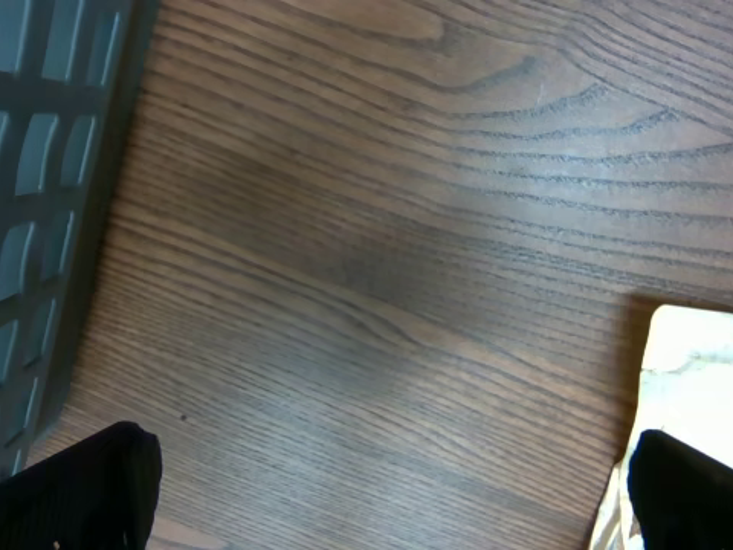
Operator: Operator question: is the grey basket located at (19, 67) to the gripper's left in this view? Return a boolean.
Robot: True
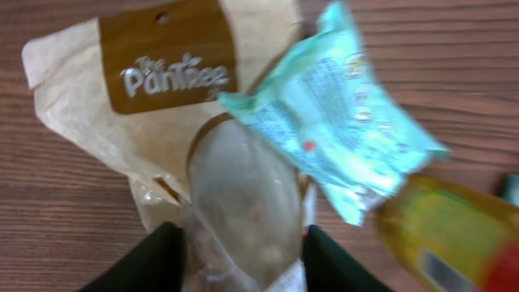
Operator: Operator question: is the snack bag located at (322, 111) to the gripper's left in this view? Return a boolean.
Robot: False
